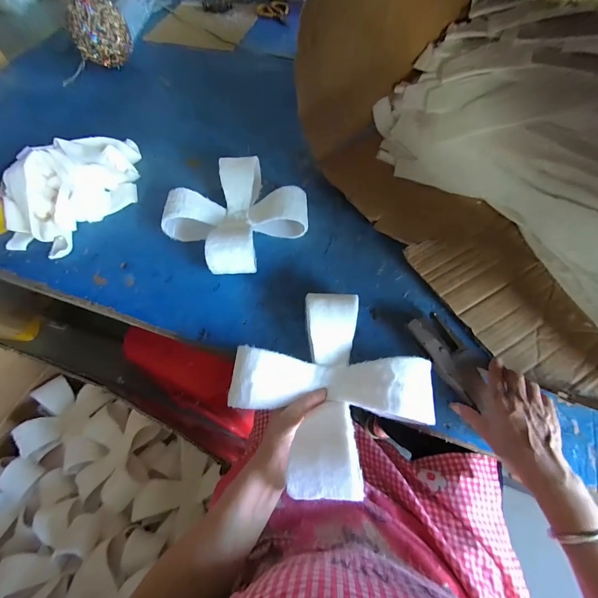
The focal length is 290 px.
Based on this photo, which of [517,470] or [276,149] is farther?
[276,149]

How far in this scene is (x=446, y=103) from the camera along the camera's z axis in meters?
0.554

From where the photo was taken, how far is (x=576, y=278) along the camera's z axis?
18.45 inches

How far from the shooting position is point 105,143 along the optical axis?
640 mm

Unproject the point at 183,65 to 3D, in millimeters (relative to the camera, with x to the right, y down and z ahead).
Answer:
(-357, -723, 889)

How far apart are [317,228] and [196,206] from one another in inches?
8.99

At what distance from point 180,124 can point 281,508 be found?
85.0 cm

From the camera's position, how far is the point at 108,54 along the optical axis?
33.15 inches

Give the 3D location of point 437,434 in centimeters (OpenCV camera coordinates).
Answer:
(19.0, 18.6, 40.6)

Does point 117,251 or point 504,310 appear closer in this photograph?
point 504,310

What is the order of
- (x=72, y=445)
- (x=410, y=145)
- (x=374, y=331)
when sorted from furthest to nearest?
(x=72, y=445) > (x=410, y=145) > (x=374, y=331)

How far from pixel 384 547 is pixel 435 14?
892 mm

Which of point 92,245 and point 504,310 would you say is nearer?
point 504,310

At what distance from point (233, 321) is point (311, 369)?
16.0 cm

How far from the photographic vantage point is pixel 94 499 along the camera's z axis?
0.711 metres

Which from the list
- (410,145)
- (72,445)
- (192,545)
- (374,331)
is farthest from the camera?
(72,445)

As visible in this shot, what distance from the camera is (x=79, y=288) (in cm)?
51.8

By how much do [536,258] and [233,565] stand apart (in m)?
0.625

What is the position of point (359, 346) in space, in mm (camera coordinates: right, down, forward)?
(93, 72, 454)

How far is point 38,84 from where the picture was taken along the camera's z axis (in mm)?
873

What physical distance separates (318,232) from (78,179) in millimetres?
490

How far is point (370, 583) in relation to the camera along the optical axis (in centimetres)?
23.9

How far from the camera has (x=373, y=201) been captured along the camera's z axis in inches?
21.97
